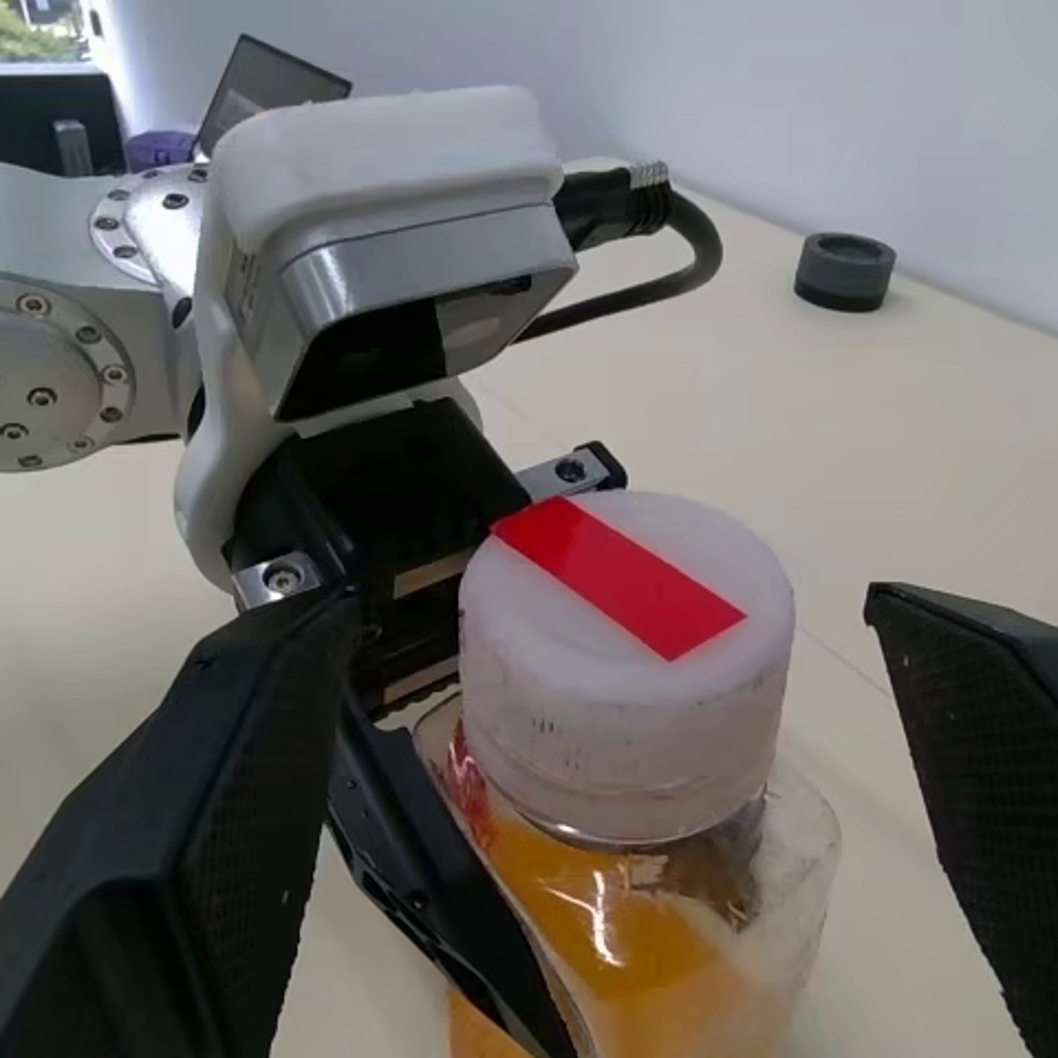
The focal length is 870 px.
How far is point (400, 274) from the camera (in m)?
0.111
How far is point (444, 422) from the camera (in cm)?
16.5
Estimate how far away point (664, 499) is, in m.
0.121
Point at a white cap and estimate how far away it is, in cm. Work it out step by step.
Position in the image: (618, 743)
Edges: (461, 667), (787, 667)
Apparent size = 787 - 461 = 326 px
Actual size: about 4.0 cm
Depth = focal length * actual size / apparent size = 870 * 4.0 / 326 = 10.7 cm
